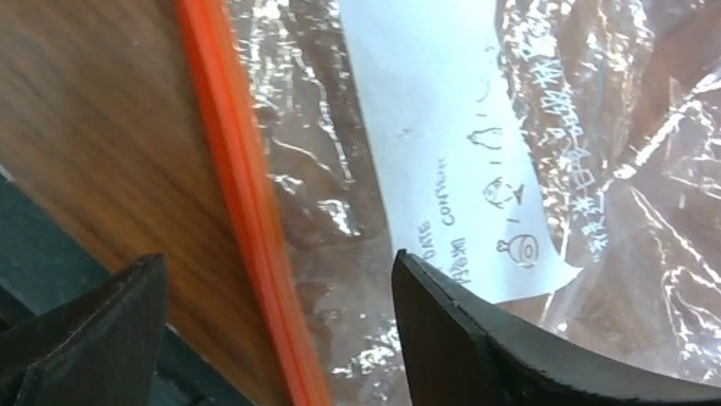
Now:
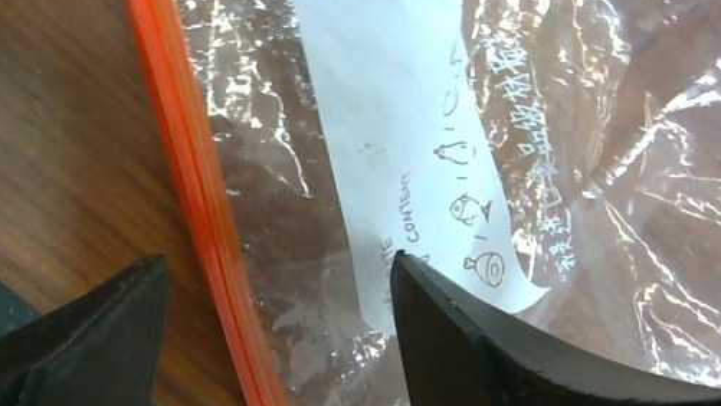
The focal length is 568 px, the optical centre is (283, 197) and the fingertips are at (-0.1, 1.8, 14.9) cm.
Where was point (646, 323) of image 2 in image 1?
[674, 306]
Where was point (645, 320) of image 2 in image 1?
[673, 303]
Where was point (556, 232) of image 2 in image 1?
[589, 212]
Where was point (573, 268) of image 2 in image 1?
[605, 248]
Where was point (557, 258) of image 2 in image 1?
[590, 238]
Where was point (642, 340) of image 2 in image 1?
[671, 323]
